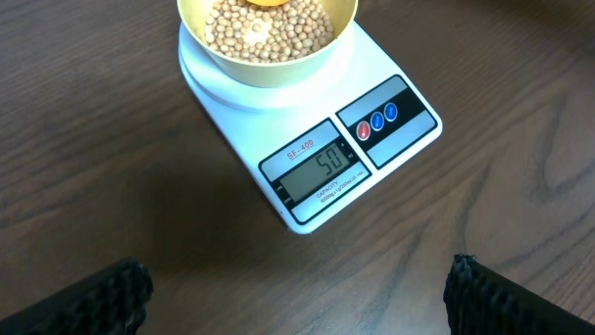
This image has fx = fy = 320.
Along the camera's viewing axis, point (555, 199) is 25.5 cm out.
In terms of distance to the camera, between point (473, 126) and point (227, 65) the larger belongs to point (473, 126).
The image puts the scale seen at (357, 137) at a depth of 24.7 cm.
